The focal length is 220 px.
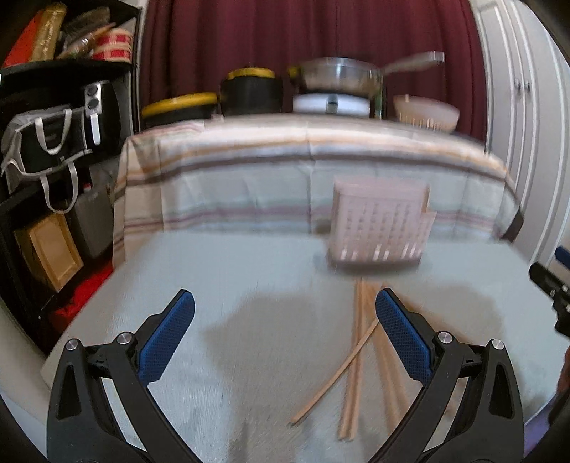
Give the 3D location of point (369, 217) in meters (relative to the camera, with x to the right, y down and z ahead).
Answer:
(0.128, -0.020, 0.317)

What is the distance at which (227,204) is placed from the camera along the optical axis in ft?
1.87

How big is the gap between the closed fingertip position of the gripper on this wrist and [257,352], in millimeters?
158

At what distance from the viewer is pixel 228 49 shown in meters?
0.76

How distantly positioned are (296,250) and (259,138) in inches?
11.11

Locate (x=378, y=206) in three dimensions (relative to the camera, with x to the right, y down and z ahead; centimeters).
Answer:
(13.9, -3.6, 30.5)

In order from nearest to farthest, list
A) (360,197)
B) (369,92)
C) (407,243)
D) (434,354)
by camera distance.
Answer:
(434,354), (360,197), (407,243), (369,92)

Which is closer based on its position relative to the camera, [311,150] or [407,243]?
[407,243]

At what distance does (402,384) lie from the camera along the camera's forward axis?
0.588 ft

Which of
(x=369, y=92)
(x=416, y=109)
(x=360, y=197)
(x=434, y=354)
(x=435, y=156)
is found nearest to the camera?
(x=434, y=354)

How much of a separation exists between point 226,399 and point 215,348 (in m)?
0.07

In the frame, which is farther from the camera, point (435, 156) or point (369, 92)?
point (369, 92)

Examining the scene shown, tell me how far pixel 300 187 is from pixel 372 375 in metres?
0.43

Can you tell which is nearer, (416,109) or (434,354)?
(434,354)

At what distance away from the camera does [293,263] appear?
15.45 inches

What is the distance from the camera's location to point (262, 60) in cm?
80.6

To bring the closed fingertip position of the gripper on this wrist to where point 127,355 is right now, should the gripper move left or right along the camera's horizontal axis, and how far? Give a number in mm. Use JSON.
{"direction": "left", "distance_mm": 57}

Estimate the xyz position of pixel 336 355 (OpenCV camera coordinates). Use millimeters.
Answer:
(61, 151, 228)

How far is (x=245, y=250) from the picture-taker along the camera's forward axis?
42.6 cm

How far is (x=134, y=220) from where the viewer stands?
588 mm

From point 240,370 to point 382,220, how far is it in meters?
0.29

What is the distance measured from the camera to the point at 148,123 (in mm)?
585

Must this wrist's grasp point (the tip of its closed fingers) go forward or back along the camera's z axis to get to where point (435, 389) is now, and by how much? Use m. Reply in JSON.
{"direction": "back", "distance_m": 0.089}

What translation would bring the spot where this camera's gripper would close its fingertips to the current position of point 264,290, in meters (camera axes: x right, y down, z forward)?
(-0.033, 0.058, 0.203)

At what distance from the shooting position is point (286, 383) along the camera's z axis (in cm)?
19.9

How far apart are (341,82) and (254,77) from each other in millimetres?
263
